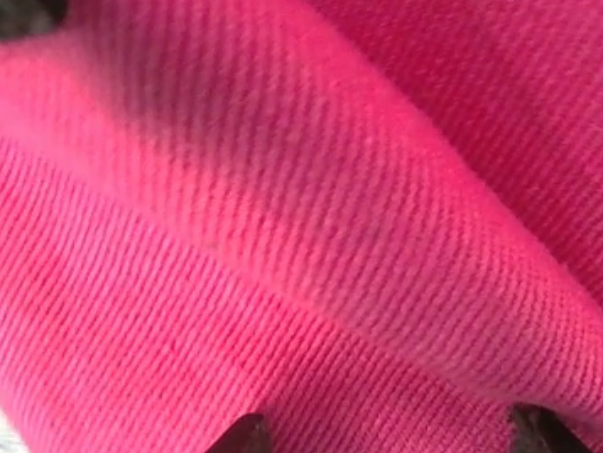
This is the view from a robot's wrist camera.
Q: Say the depth of the pants at (514,58). Answer in a sentence.
A: The pants at (514,58) is at a depth of 8.6 cm.
Q: Please compute the straight-line distance between the pants at (514,58) and point (27,350). Answer in a sentence.
A: The pants at (514,58) and point (27,350) are 8.6 cm apart.
Q: How far away does point (259,438) sit from the point where this was shot? Answer in a sentence.
A: In this image, the depth of point (259,438) is roughly 9.1 cm.
Q: Along the viewing direction, how far away is point (419,267)? Answer in a sentence.
A: Point (419,267) sits 7.8 cm from the camera.
Q: What's the camera depth reading for point (304,362)? Answer in a sentence.
A: Point (304,362) has a depth from the camera of 9.6 cm.
Q: Does point (0,369) lie farther from the camera than point (585,161)? (yes/no)
A: yes
Q: Point (27,350) nearer to the lens than point (541,85)? (yes/no)
A: no
